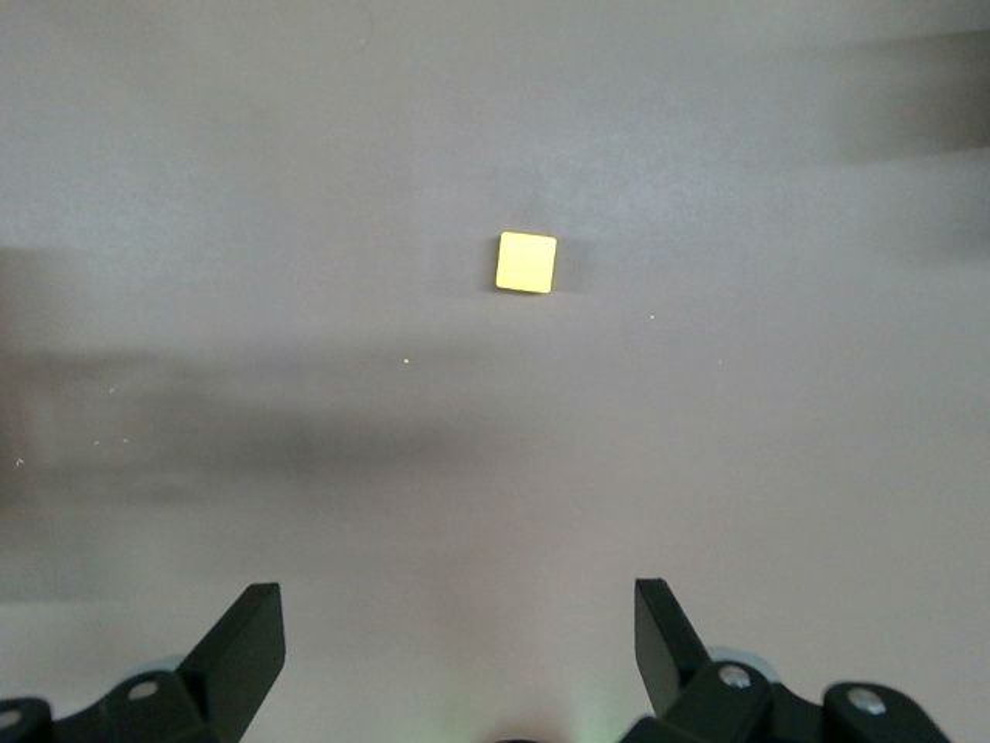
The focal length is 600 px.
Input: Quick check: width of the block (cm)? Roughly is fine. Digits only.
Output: 5
